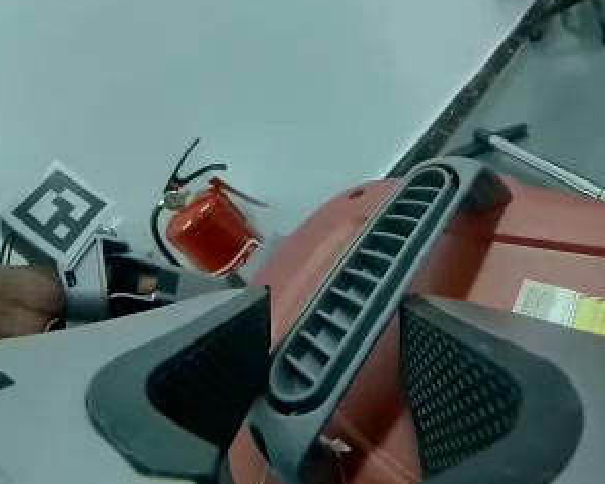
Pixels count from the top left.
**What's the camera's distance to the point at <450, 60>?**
82.3 cm from the camera.

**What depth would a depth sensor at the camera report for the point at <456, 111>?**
I'd estimate 87.7 cm.

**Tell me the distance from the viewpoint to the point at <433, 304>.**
About 10.0 cm.

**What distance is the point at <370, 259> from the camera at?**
Close to 11.6 cm.

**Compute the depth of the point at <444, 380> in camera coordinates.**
Estimated at 9.1 cm.

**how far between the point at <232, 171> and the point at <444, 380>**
Approximately 61.3 cm.

